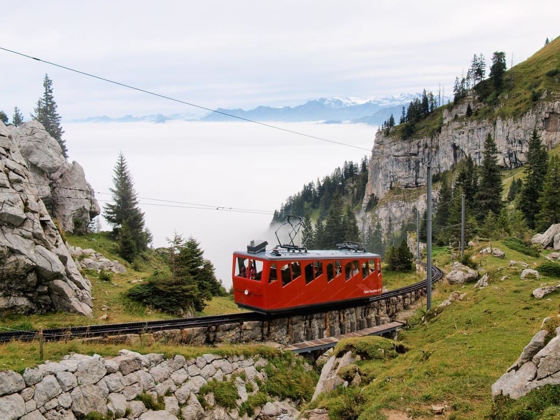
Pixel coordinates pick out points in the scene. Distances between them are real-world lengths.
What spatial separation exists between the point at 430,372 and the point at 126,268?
1074 inches

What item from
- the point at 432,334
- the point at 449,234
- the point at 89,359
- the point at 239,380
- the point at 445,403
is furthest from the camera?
the point at 449,234

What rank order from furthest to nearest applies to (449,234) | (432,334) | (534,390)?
(449,234), (432,334), (534,390)

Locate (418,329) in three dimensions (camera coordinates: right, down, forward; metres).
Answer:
(7.58, 6.57, 22.78)

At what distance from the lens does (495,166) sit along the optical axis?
75.4 meters

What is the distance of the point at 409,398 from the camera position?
37.2 feet

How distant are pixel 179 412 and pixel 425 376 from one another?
26.5 ft

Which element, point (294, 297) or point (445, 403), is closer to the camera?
point (445, 403)

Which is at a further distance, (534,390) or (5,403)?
(5,403)

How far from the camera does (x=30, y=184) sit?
902 inches

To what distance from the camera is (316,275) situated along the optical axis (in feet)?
74.4

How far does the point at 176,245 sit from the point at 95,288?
5892mm

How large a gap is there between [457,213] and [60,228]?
55.4 metres

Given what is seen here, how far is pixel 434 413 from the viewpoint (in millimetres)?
10380

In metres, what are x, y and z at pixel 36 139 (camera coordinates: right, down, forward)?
(-20.83, -6.05, 35.83)

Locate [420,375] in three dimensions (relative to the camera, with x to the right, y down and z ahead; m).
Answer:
(4.30, 5.06, 12.71)

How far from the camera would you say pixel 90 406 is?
12248 mm

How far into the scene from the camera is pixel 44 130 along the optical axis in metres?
37.0

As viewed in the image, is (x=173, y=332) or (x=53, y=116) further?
(x=53, y=116)

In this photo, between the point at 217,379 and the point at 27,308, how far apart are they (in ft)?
34.9

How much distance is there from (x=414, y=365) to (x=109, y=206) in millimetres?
42185

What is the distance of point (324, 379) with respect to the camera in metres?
15.1

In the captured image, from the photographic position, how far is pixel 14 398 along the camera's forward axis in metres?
11.2
